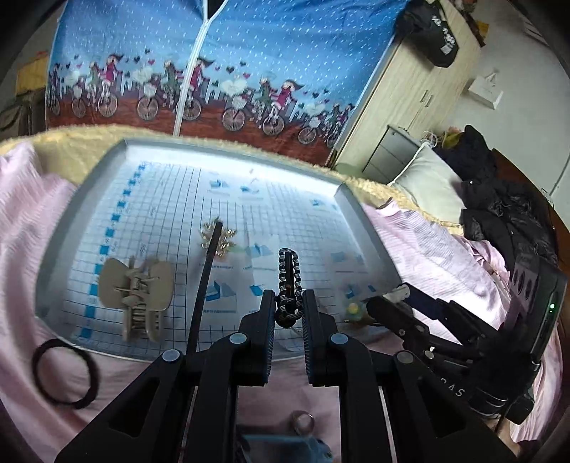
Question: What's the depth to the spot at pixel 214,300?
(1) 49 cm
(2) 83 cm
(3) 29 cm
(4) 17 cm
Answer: 4

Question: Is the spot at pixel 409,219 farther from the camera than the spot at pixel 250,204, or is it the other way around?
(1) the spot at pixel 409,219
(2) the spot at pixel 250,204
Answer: 1

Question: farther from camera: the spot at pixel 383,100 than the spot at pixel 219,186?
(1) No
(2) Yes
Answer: 2

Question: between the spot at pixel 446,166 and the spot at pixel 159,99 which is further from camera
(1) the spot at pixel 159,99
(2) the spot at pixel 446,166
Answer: 2

